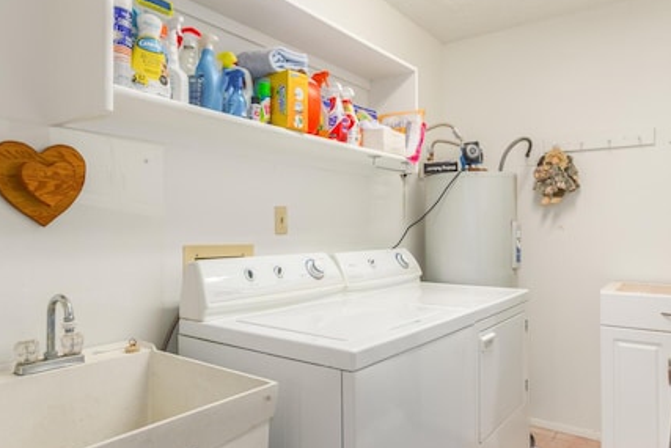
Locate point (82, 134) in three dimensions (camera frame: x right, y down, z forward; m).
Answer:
(-0.69, -0.24, 1.34)

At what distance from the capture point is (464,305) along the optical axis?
1687mm

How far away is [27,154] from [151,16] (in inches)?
18.0

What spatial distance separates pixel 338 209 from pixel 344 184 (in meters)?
0.13

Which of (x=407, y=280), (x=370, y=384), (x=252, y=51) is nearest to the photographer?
(x=370, y=384)

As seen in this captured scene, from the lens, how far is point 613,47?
8.51 feet

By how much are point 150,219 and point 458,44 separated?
240 centimetres

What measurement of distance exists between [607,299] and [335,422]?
5.48ft

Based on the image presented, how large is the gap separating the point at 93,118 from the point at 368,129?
1.12 metres

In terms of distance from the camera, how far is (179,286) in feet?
5.12

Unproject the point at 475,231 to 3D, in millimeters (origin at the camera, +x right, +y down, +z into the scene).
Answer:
(725, 43, 2484)

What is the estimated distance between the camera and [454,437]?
1.45m

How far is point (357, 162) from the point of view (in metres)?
2.27

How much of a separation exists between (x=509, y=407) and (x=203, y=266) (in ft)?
4.26

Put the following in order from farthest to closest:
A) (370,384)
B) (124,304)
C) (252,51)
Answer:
(252,51), (124,304), (370,384)

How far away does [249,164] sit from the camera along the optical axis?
180 centimetres

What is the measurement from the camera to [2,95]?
1.19 meters

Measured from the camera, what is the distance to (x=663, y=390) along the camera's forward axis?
6.71 ft

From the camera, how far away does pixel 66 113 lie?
1.20m

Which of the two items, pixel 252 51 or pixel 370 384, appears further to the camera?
pixel 252 51

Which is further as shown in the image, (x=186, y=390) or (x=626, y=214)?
(x=626, y=214)

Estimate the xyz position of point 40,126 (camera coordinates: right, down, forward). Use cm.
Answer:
(-75, -25, 126)

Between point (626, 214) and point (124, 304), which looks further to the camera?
point (626, 214)
